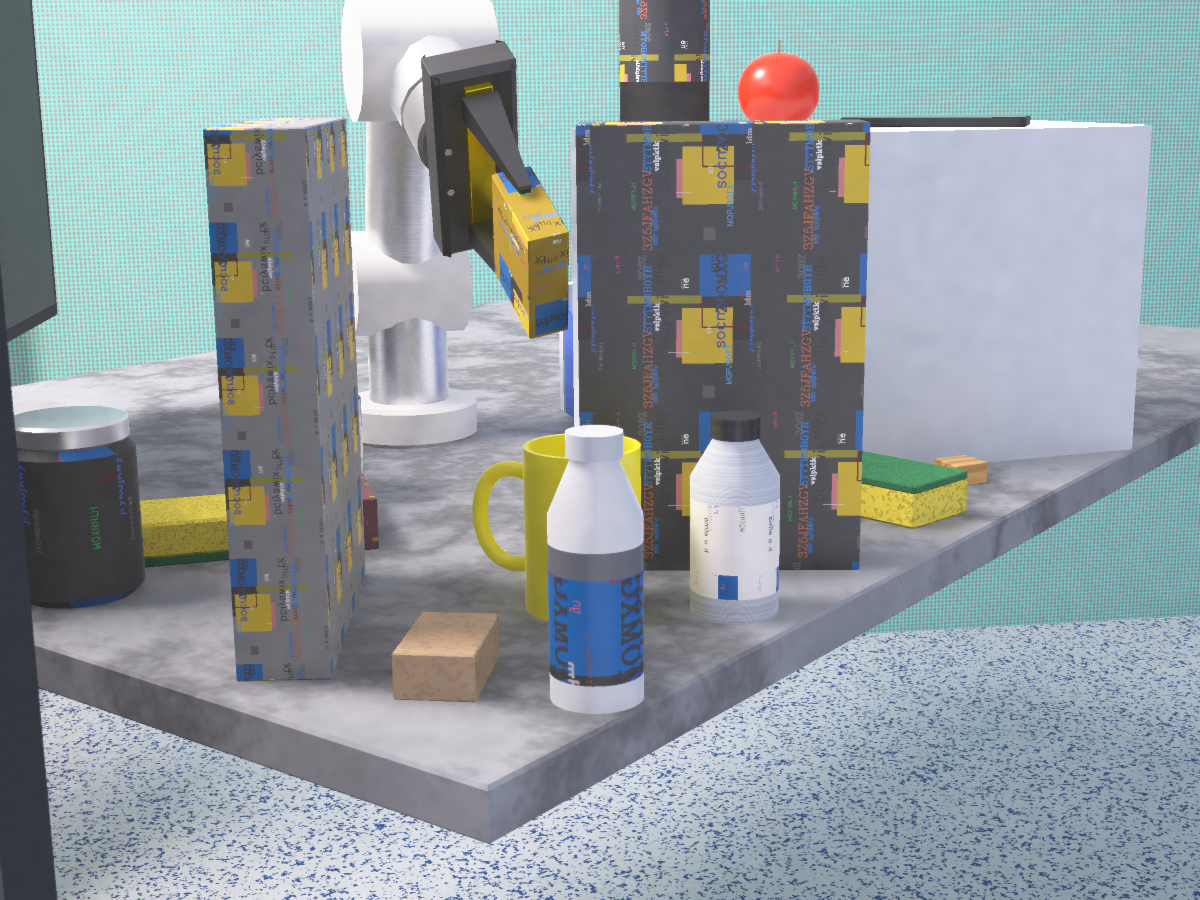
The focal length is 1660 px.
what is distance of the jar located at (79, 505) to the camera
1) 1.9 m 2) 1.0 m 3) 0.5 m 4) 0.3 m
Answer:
2
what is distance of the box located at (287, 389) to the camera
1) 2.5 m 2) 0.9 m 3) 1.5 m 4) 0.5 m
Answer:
2
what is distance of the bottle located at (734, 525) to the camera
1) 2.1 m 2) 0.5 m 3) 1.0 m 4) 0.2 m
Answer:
3
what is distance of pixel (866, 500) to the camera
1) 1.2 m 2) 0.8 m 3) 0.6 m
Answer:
1
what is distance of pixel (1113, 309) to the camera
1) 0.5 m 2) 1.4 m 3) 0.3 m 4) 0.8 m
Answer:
2
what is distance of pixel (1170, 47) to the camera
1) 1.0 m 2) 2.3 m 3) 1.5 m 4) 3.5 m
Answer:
4
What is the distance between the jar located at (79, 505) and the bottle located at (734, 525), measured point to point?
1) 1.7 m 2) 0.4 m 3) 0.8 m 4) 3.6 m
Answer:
2
